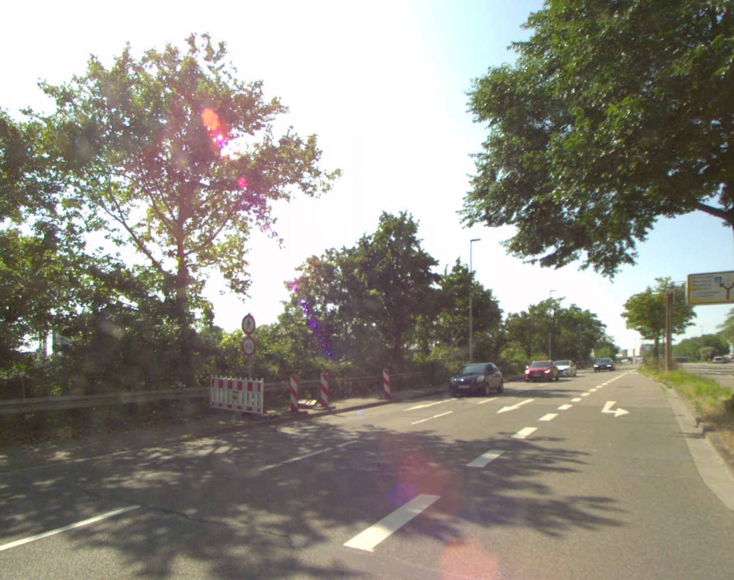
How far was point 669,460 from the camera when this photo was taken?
24.2 ft

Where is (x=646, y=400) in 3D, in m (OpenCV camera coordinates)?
(10.77, 4.29, 17.70)

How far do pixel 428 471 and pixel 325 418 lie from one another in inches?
305

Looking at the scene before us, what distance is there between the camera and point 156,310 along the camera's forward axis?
550 inches

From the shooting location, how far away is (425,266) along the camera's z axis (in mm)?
27209

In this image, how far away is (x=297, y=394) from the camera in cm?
1647

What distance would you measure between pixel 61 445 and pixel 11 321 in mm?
3889

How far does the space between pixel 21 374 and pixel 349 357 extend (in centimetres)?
1489

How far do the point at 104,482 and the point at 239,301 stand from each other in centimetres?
1175

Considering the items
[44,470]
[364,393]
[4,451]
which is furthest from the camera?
[364,393]

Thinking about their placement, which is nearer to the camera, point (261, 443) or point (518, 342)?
point (261, 443)

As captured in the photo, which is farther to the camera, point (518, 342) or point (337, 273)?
point (518, 342)

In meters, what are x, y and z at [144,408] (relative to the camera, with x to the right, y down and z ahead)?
(-5.99, 3.14, 11.51)

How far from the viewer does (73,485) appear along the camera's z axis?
20.4ft

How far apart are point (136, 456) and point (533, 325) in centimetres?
5305

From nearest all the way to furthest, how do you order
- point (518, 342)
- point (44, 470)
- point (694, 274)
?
point (44, 470)
point (694, 274)
point (518, 342)

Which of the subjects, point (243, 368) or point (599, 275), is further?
point (243, 368)

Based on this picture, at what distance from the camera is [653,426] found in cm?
1097

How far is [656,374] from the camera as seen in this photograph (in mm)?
33006

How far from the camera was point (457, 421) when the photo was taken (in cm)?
1271

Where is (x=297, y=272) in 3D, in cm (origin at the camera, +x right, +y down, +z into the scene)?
(-396, -90, 2570)

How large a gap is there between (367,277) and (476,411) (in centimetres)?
1279

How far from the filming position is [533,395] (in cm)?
2056
